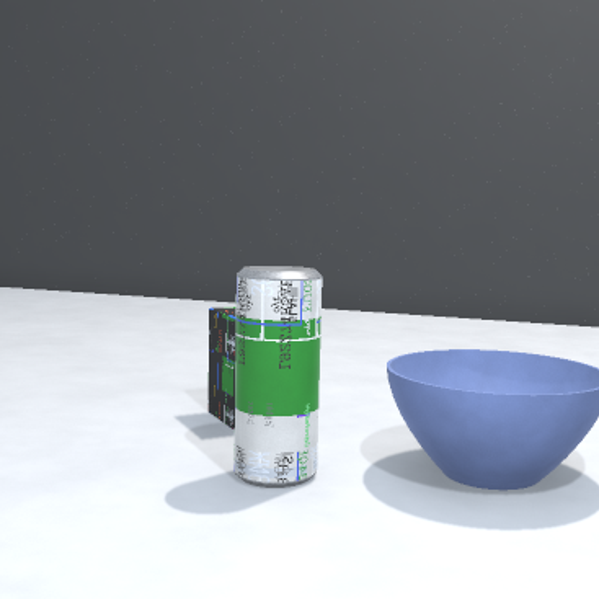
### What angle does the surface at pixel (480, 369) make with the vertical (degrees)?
18

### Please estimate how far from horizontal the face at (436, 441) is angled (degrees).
57

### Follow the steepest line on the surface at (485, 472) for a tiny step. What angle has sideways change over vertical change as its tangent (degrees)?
39

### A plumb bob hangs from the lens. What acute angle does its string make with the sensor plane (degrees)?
7

